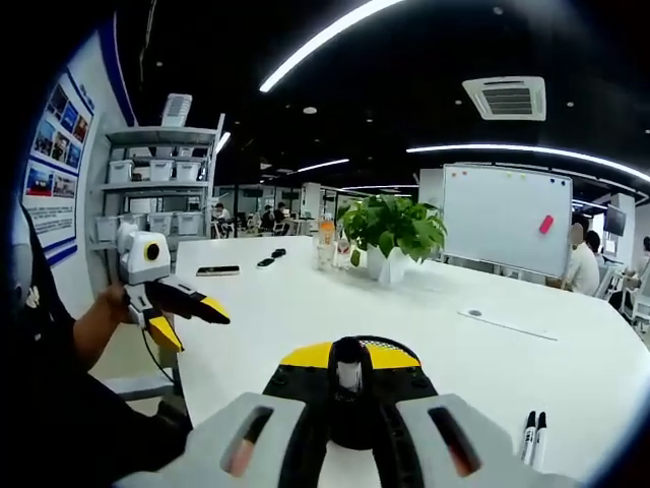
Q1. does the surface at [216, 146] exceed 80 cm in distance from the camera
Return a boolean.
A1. true

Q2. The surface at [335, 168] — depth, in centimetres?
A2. roughly 526.2 cm

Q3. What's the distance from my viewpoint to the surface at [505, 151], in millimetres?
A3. roughly 2923 mm

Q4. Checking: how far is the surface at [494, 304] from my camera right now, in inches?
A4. roughly 20.2 in

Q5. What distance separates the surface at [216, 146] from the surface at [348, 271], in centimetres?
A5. roughly 190.3 cm

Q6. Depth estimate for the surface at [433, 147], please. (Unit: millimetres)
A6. roughly 3697 mm

